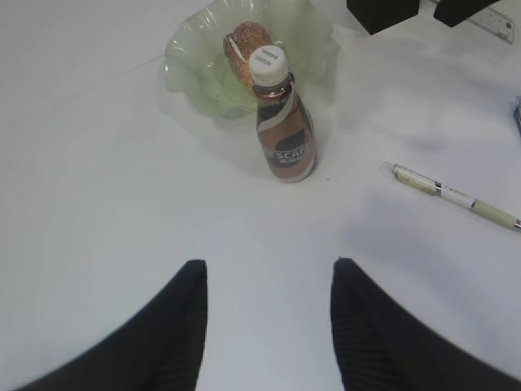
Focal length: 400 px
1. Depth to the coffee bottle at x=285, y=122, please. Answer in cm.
Looks like 36.9 cm.
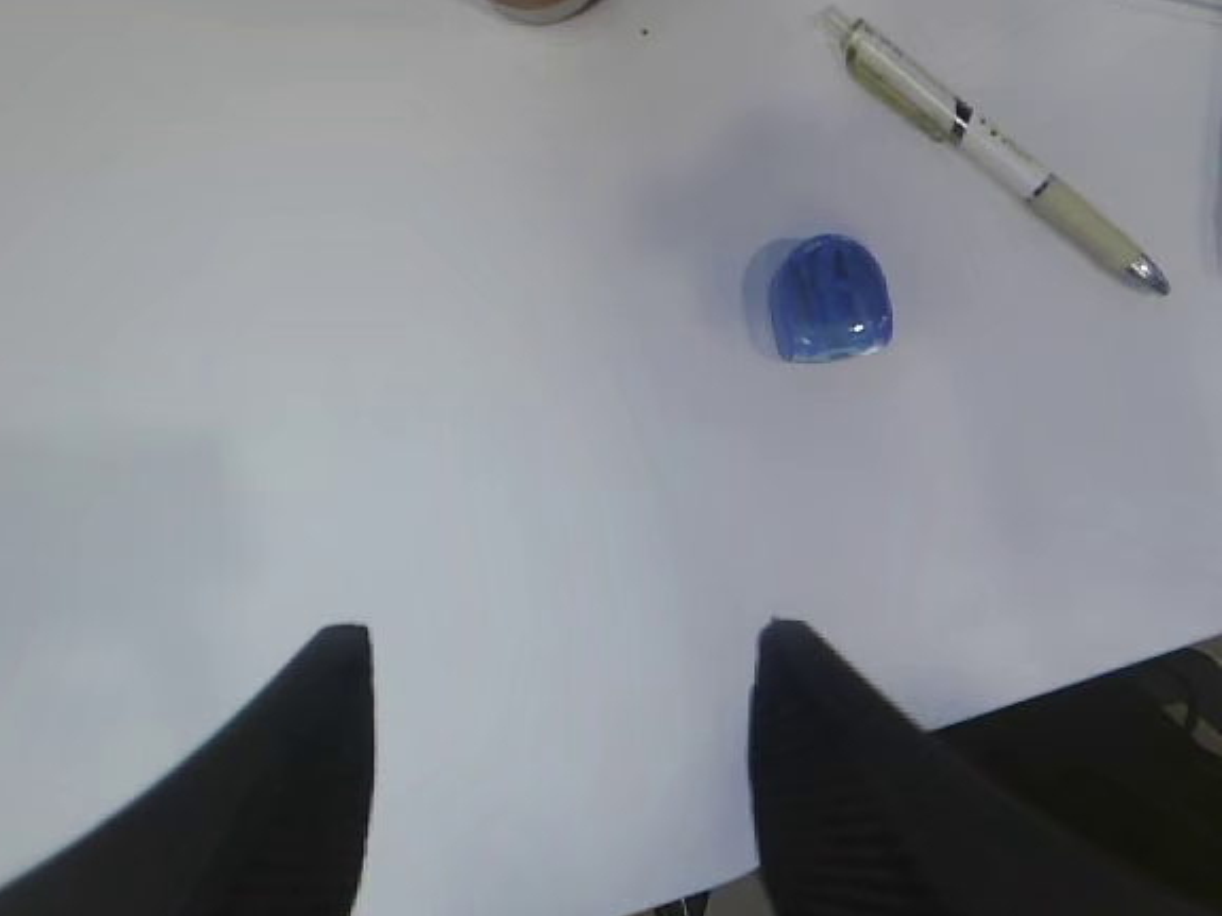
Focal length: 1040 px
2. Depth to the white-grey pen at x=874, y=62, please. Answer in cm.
Looks like 35.9 cm.
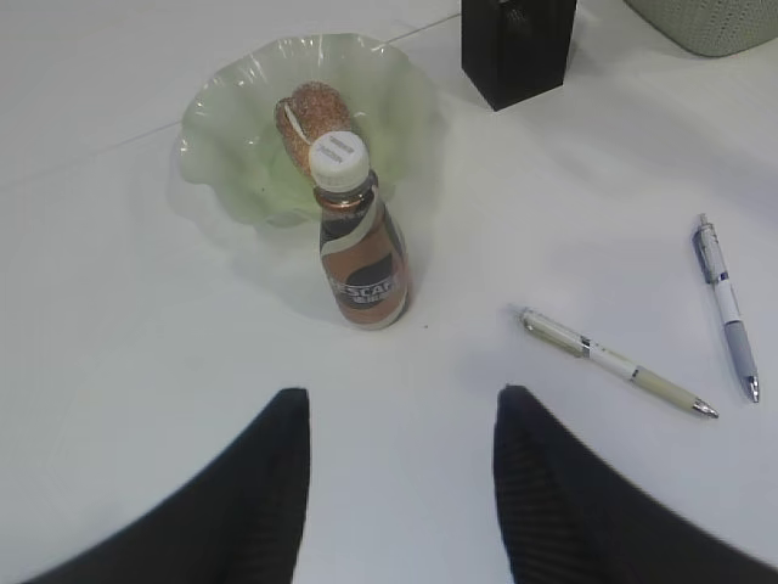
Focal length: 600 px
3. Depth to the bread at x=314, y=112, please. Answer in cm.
Looks like 48.0 cm.
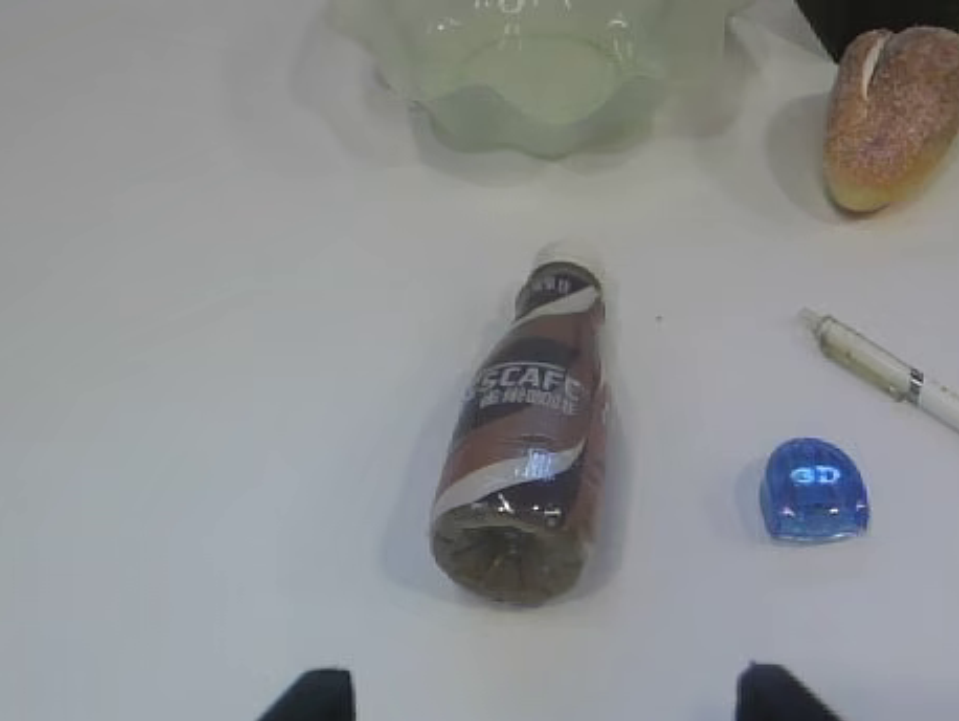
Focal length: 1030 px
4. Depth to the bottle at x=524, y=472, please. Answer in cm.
Looks like 33.4 cm.
